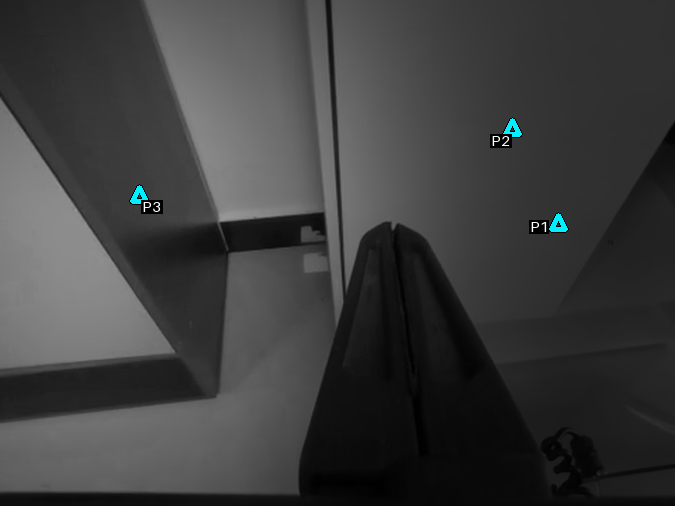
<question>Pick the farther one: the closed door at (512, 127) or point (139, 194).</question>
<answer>point (139, 194)</answer>
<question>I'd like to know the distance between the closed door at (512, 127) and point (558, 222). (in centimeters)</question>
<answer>approx. 12.2 cm</answer>
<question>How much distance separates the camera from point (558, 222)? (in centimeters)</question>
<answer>approx. 38.3 cm</answer>
